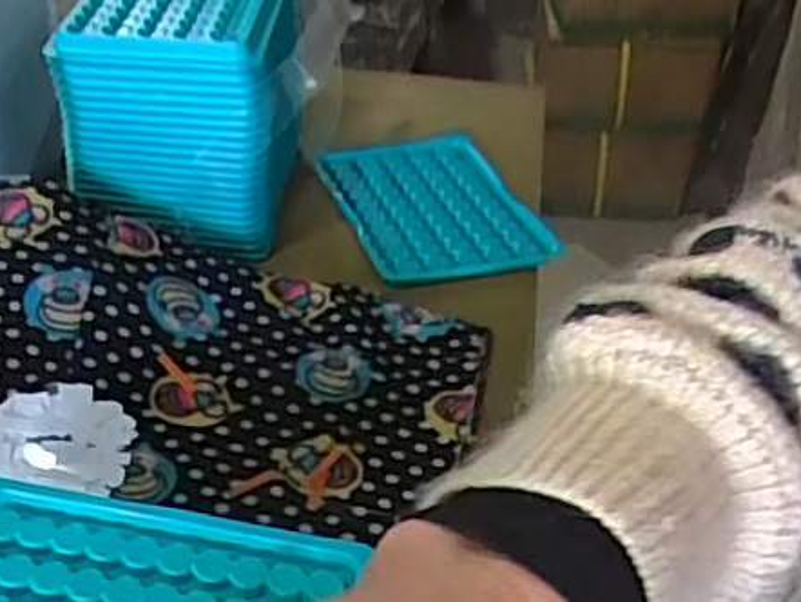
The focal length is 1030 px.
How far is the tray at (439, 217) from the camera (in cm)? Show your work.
Edges: (317, 159), (562, 251)
True span ~ 13.8 cm
Apparent span = sqrt((562 - 317)**2 + (251 - 159)**2) = 262 px
Distance from the camera = focal length * true span / apparent span = 1030 * 13.8 / 262 = 54.3 cm
